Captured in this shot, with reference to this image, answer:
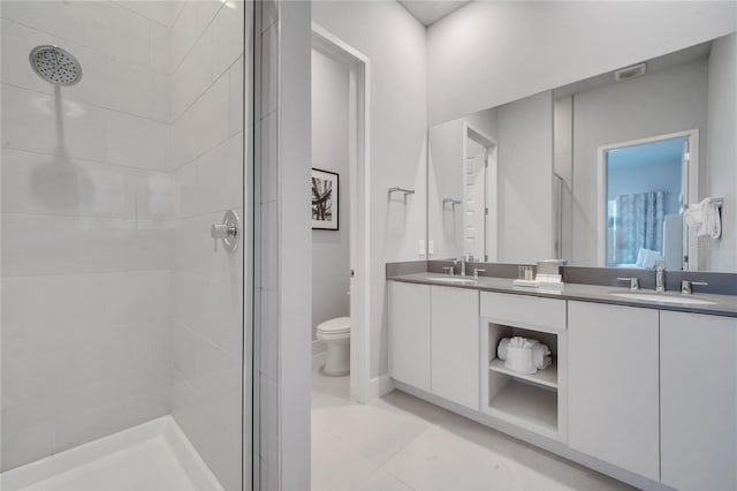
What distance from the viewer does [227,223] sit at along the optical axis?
1.05 meters

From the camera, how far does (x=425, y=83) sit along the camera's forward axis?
261 centimetres

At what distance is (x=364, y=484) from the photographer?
1357 mm

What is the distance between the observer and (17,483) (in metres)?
1.21

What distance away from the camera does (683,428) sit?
1163 mm

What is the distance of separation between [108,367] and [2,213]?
0.78 metres

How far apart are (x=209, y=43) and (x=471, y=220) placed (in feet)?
6.44

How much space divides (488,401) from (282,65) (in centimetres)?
190

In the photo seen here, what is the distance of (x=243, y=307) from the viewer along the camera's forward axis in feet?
3.24

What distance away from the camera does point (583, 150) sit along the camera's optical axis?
188 cm

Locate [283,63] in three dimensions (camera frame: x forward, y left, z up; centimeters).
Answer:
(85, 24, 50)

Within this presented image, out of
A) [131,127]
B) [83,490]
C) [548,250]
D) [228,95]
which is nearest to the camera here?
[228,95]

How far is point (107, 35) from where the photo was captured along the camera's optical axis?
4.82 ft

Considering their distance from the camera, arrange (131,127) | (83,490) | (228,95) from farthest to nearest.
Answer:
(131,127)
(83,490)
(228,95)

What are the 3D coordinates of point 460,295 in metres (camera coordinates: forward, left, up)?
(1.86, -0.55, -0.30)

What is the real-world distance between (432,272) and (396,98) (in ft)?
4.57

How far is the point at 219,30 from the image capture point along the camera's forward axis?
113 centimetres

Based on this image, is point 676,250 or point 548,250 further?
point 548,250

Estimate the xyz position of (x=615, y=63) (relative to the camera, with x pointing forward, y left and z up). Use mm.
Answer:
(1734, -1393, 1023)

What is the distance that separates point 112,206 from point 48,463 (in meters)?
1.12

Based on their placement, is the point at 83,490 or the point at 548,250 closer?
the point at 83,490

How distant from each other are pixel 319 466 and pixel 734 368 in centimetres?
168
